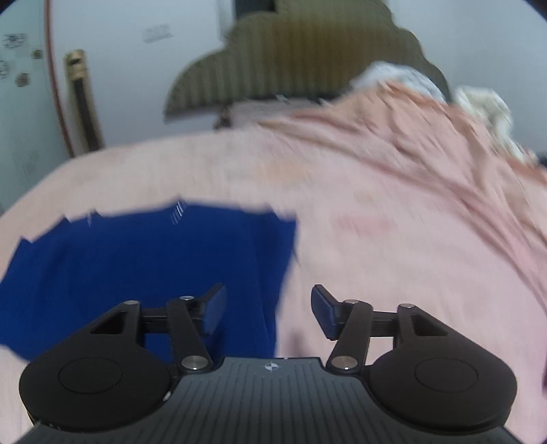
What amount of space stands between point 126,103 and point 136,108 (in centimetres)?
8.1

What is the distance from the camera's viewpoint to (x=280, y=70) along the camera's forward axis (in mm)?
1282

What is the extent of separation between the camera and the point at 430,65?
133.6cm

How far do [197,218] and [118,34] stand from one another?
4.948 feet

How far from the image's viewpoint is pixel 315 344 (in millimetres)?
190

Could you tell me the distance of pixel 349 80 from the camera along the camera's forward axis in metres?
1.372

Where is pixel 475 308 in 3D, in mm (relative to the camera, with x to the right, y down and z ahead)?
(209, 81, 185)

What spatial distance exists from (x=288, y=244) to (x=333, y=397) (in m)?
0.230

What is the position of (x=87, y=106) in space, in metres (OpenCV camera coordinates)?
(-0.959, -0.646, 0.979)

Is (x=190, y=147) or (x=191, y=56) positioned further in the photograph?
(x=191, y=56)

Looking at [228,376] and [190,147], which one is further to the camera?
[190,147]

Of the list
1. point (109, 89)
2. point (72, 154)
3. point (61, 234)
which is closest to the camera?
point (61, 234)

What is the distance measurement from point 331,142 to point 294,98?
1.048 meters

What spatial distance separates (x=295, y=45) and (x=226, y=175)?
4.091 feet

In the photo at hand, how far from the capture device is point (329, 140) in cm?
50.7

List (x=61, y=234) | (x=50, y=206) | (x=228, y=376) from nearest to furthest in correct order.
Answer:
(x=228, y=376) < (x=61, y=234) < (x=50, y=206)

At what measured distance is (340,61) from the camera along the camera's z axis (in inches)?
50.79

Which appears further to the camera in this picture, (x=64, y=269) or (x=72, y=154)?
(x=72, y=154)

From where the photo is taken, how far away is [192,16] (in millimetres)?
1025

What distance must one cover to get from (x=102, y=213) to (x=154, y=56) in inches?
49.80

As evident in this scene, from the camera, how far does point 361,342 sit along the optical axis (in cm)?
6.7

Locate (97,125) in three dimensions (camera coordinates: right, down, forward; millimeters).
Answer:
(-948, -570, 1088)

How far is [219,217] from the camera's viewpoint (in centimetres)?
33.5
